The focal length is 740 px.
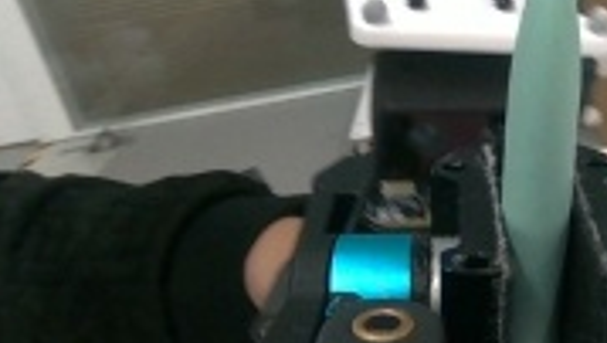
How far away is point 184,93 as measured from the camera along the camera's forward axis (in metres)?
2.676

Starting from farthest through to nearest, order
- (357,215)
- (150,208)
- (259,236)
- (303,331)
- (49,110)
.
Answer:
(49,110), (150,208), (259,236), (357,215), (303,331)

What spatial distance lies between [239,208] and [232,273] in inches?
1.32

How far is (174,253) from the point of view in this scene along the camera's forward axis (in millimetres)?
371

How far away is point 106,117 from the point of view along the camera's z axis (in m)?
2.761

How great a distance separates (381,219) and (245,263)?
156 millimetres

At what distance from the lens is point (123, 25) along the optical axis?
102.24 inches

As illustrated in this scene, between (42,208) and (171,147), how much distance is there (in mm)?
2120

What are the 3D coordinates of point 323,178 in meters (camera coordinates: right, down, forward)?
(0.007, 0.002, 0.228)

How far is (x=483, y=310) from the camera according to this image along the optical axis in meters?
0.080

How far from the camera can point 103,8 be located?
257.8cm

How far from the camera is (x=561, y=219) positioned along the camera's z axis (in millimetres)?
88

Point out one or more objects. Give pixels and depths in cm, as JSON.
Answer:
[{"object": "slim mint-green stick", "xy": [540, 195], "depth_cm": 8.7}]

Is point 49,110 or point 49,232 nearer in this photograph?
point 49,232

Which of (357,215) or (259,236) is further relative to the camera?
(259,236)

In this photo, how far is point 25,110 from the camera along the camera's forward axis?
2774mm

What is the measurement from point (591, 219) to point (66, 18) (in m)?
2.697

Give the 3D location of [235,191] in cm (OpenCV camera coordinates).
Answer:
(-3.2, 1.0, 38.1)
